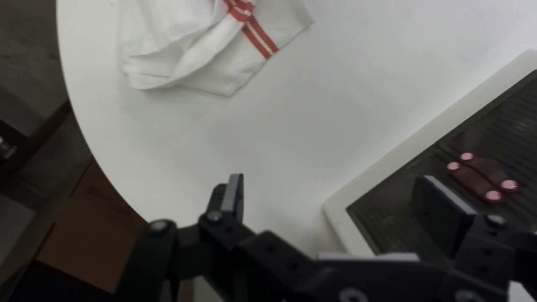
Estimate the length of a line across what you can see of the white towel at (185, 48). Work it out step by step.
Physical size ≈ 21.4 cm
Edges: (119, 48), (281, 48)
Apparent size = 281 - 119 = 162 px
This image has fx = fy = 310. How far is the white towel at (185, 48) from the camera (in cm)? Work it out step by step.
Distance from the camera = focal length · physical size / apparent size = 310 · 21.4 / 162 = 41.0 cm
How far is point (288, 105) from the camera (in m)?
0.489
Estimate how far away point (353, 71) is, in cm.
48.0
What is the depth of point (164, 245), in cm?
9.7
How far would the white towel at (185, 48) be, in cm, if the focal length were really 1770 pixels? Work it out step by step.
Distance from the camera = focal length · physical size / apparent size = 1770 · 21.4 / 162 = 233.8 cm
